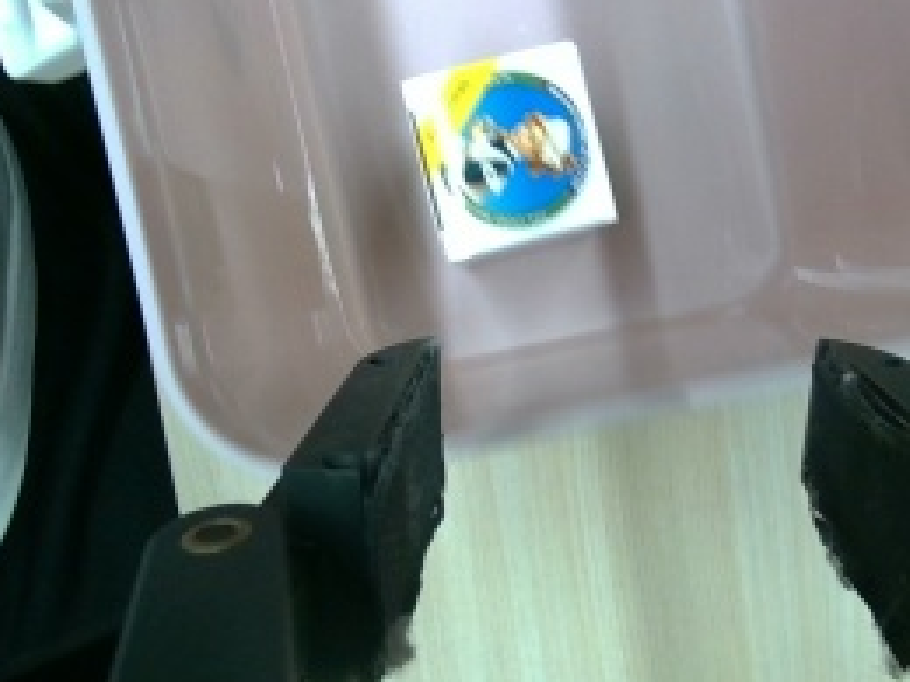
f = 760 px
<question>is the small white box thinner than 10 centimetres across</question>
<answer>yes</answer>
